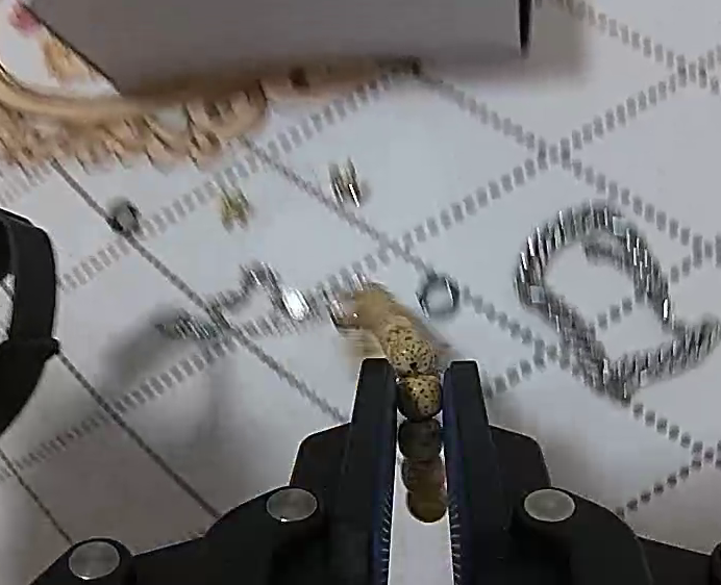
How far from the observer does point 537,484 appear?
3.32 inches

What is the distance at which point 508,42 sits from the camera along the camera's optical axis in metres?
0.207

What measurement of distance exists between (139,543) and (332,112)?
0.578 ft

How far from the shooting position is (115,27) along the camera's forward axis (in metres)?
0.210

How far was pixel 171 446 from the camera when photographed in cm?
22.1

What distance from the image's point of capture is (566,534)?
7.0 centimetres

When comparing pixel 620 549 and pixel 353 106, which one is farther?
pixel 353 106

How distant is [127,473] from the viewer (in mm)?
224

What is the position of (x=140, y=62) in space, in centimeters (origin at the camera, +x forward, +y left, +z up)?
(23.6, 9.0, 8.9)

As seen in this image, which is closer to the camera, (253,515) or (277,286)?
(253,515)

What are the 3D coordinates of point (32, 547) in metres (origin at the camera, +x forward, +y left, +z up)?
(0.229, 0.137, -0.109)

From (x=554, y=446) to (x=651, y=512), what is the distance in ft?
0.127

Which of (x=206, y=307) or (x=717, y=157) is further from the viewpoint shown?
(x=206, y=307)

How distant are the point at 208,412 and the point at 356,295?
0.067m

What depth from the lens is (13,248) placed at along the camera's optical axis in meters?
0.146

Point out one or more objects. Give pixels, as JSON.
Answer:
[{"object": "tan bead bracelet", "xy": [413, 373]}, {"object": "heavy silver chain", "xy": [621, 300]}, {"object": "thin silver chain", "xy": [195, 324]}]

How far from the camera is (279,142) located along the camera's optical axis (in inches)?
9.10

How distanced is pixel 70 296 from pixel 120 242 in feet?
0.104
